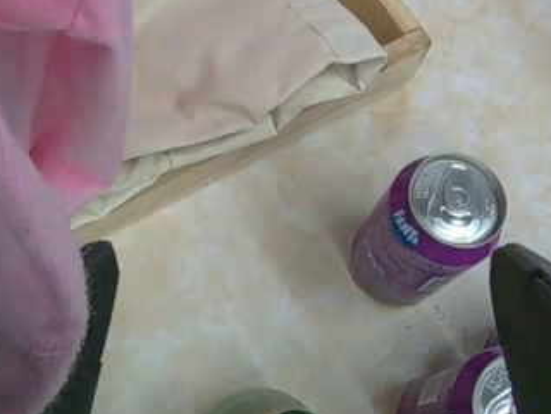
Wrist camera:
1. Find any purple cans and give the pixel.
<427, 225>
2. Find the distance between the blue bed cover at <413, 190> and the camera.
I can't answer that: there isn't a blue bed cover in the photo.
